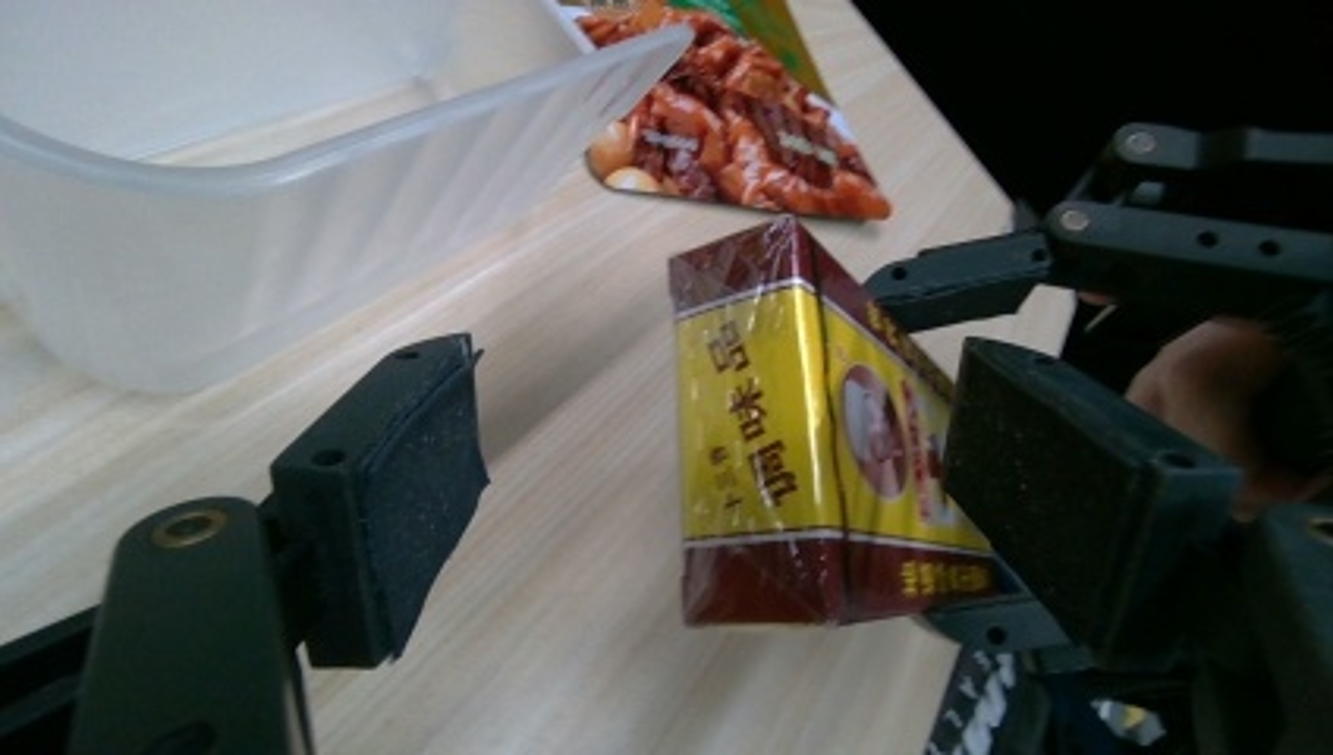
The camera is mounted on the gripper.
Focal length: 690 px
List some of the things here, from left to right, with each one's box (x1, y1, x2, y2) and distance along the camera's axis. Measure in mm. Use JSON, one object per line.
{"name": "clear plastic container", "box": [0, 0, 689, 393], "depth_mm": 75}
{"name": "snack food packet", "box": [563, 0, 893, 220], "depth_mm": 292}
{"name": "snack food packet", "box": [670, 214, 997, 626], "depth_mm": 96}

